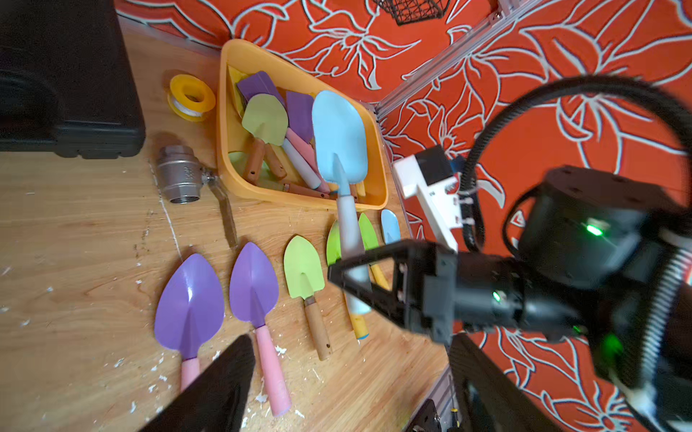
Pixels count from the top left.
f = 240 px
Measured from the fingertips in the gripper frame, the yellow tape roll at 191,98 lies 24.3 centimetres left, 6.2 centimetres up and 34.2 centimetres forward.
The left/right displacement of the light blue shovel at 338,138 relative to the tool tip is 1.2 centimetres left.
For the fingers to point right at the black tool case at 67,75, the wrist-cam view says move up.
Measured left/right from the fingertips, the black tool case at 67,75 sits 27.4 centimetres left.
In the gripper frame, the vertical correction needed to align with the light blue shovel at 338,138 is 3.5 centimetres up.
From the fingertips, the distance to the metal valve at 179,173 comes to 30.5 centimetres.
